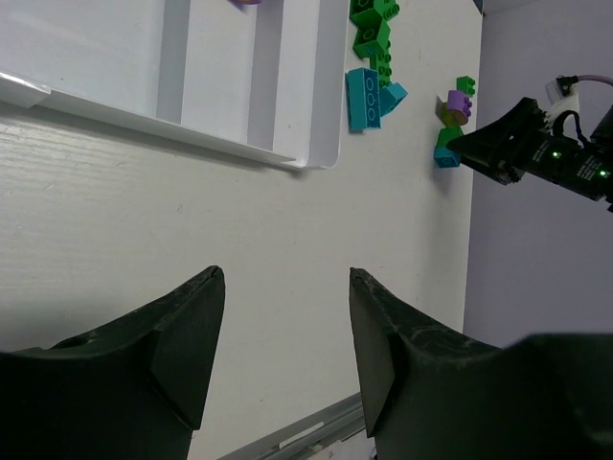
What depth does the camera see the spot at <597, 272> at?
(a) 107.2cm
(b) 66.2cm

(b)

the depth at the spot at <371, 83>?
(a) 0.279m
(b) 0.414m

(b)

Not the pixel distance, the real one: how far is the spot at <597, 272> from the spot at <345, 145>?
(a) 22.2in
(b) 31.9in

(a)

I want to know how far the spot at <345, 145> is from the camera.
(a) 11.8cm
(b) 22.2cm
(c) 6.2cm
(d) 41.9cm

(d)

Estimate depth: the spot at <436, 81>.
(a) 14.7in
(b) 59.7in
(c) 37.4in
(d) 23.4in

(d)

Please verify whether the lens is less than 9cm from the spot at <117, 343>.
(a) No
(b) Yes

(b)

